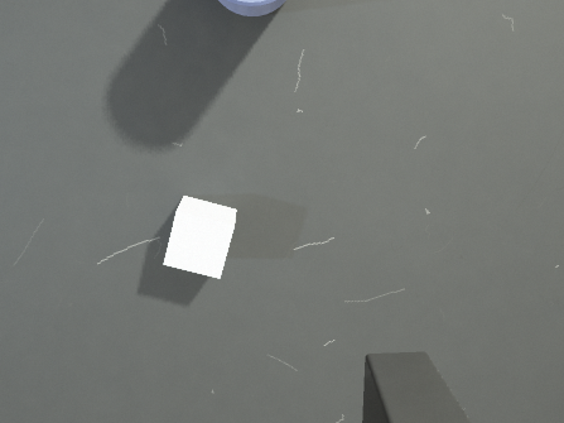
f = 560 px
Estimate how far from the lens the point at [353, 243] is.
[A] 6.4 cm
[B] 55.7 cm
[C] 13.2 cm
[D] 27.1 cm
[D]
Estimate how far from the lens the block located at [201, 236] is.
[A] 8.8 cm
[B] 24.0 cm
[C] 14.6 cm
[B]
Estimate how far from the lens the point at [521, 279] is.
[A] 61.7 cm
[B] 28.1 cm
[B]
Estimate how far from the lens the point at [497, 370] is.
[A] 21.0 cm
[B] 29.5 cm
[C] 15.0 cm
[B]
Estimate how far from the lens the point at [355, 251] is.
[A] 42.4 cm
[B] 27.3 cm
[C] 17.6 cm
[B]
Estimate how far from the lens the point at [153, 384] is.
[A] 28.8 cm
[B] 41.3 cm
[A]
